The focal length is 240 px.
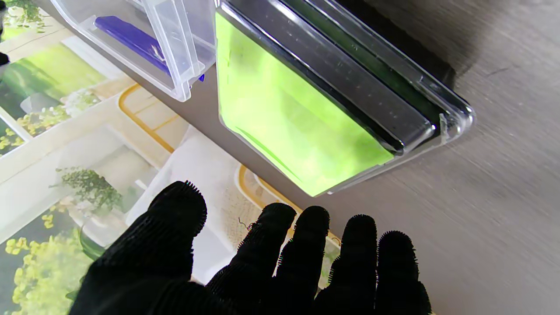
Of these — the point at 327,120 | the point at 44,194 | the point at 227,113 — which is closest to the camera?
the point at 327,120

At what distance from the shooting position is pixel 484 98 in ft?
0.42

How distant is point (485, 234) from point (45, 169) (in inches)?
22.77

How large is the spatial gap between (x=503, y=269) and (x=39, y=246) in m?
0.56

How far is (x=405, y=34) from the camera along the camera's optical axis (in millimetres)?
130

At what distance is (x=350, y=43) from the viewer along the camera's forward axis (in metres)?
0.11

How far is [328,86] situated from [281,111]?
0.04m

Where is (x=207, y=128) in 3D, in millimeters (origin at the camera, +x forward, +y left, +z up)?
(438, 121, 71)

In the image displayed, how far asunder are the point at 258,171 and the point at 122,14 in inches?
11.51

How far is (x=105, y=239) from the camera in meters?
0.36

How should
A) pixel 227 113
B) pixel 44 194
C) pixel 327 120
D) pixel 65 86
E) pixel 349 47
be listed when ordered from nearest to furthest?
pixel 349 47, pixel 327 120, pixel 227 113, pixel 44 194, pixel 65 86

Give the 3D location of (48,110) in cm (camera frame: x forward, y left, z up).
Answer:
(42.5, 40.6, 10.1)

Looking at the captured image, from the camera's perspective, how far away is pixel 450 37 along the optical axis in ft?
0.39

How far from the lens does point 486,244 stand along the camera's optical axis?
20.9 cm

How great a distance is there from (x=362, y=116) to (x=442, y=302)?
0.38 meters

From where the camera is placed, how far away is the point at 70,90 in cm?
45.4

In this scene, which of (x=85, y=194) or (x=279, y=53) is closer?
(x=279, y=53)

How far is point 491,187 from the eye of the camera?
165 millimetres

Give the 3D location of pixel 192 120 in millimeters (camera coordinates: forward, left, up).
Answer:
(462, 156, 89)

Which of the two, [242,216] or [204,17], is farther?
[242,216]

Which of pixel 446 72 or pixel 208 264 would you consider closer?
pixel 446 72

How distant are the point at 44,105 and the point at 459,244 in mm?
654

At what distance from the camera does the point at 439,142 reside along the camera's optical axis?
0.374 feet
